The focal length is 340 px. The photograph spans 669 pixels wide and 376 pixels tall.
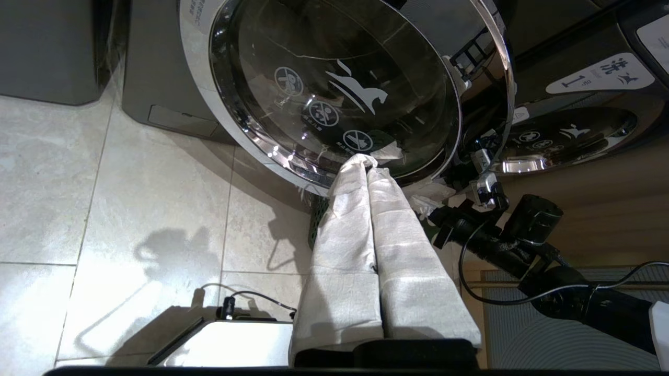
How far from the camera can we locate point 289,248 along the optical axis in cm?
112.4

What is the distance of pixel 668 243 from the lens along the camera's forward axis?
49.38 inches

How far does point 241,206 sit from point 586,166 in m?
1.219

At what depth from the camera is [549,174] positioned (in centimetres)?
133.2

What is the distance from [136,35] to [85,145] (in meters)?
0.410

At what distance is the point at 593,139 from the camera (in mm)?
1029

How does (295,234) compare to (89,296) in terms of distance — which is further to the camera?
(295,234)

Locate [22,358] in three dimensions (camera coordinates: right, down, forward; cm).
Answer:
(-67.6, 36.2, 74.3)

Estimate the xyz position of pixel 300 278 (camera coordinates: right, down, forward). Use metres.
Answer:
(-0.106, 0.282, 1.118)

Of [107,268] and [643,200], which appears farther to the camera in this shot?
[643,200]

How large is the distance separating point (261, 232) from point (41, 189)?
0.563 metres

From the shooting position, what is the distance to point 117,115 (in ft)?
3.100

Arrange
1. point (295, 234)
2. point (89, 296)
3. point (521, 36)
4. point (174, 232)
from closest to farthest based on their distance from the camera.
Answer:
point (521, 36) → point (89, 296) → point (174, 232) → point (295, 234)

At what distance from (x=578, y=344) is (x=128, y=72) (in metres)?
1.571

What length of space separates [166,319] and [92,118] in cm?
57.4

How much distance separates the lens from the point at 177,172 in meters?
0.995

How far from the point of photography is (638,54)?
641 millimetres

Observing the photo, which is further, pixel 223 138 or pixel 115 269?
pixel 223 138

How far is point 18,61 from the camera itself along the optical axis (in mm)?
694

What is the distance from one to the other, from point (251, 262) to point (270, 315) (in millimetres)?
172

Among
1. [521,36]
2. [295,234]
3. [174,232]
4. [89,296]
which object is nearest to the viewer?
[521,36]

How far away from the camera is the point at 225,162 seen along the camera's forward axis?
1.080 metres

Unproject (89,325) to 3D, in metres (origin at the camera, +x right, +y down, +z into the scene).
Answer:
(-0.582, 0.319, 0.812)
